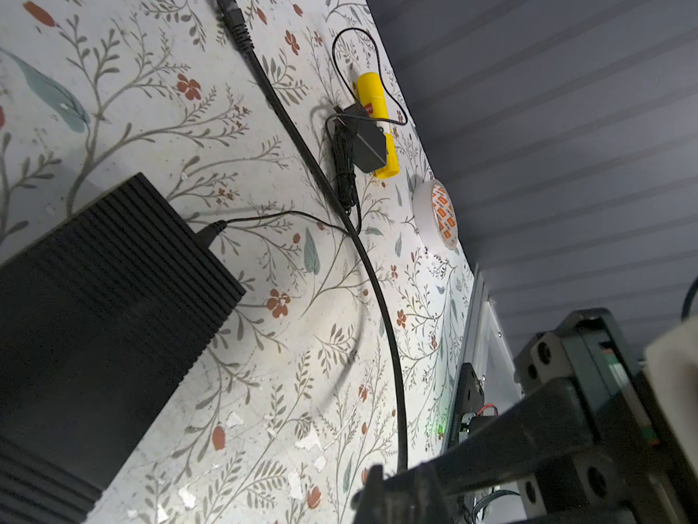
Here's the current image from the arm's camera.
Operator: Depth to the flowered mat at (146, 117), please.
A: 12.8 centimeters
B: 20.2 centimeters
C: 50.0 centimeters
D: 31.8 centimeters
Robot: B
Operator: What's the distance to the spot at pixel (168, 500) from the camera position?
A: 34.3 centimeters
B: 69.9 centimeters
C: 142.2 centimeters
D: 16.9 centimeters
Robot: D
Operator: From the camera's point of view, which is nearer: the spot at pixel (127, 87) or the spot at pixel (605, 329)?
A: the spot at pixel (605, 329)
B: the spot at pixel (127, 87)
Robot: A
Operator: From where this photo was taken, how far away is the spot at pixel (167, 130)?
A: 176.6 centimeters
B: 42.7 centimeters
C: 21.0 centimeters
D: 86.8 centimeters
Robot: C
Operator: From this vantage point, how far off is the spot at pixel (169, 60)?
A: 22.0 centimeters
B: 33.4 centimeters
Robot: A
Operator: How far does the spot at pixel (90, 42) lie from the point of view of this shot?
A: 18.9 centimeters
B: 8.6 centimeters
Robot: A
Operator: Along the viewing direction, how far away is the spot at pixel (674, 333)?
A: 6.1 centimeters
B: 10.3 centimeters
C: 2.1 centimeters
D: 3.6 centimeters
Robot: A
